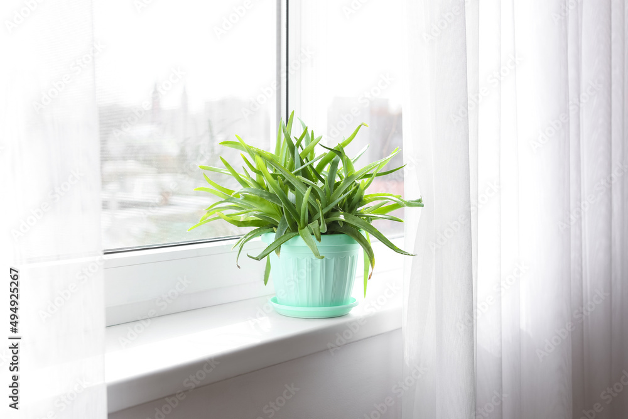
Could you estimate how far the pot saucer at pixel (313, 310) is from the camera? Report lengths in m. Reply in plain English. Roughly 1.24 metres.
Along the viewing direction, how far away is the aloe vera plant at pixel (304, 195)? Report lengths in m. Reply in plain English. I'd estimate 1.17 metres.
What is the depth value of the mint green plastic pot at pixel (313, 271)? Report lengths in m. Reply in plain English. Roughly 1.21 metres.
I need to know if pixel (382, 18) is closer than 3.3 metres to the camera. Yes.
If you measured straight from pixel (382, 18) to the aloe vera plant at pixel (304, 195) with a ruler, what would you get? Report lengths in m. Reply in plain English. About 0.64 metres apart.
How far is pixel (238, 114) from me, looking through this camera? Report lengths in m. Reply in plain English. The camera is 1.43 metres from pixel (238, 114).
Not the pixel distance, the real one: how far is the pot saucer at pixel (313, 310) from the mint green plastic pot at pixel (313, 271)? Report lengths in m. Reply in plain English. 0.07 metres or so.
